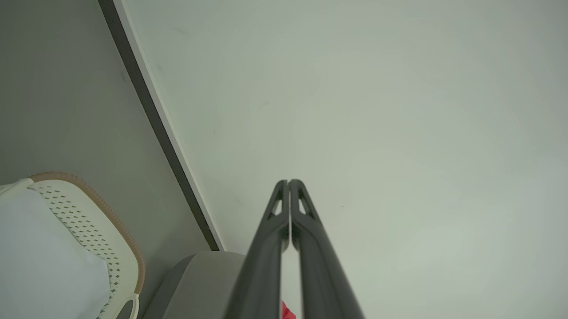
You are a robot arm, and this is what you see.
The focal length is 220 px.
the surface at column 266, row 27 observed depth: 52.7 cm
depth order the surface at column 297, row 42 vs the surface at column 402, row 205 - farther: the surface at column 402, row 205
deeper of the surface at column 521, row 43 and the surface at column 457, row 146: the surface at column 457, row 146
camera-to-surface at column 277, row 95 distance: 61.3 cm
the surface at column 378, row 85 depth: 57.7 cm
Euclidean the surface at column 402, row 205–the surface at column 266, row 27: 73.0 cm
